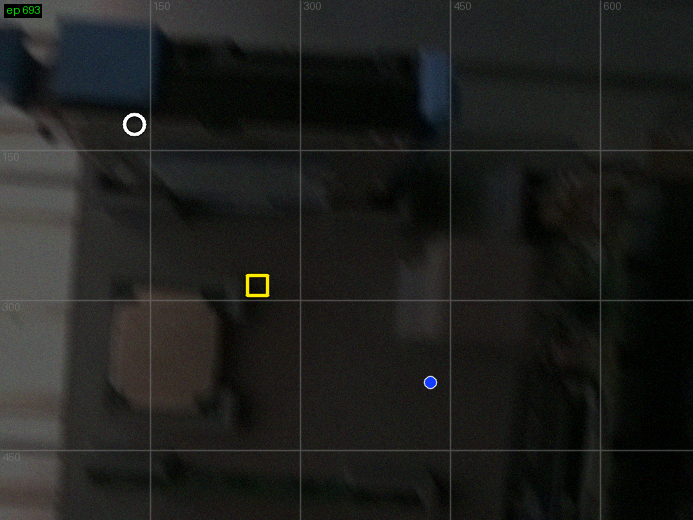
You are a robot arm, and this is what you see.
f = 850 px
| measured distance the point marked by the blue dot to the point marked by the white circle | 7.5 inches |
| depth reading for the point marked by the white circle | 8.8 inches |
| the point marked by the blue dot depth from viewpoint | 14.4 inches |
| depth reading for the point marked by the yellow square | 14.4 inches |
